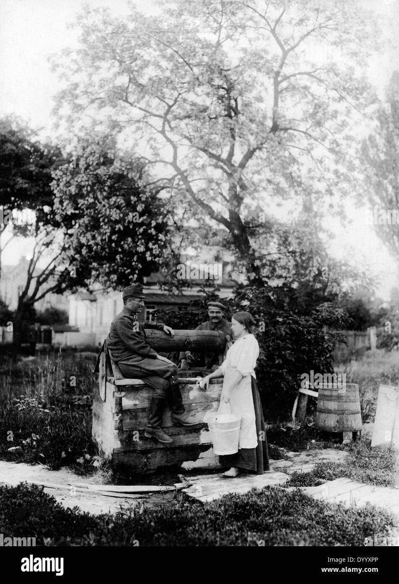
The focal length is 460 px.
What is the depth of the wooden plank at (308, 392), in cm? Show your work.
Endpoints: (298, 390), (318, 395)
Real span: about 34.1 cm
Apparent span = sqrt((318 - 298)^2 + (395 - 390)^2) = 21 px
Depth = focal length * real span / apparent span = 460 * 34.1 / 21 = 747.0 cm
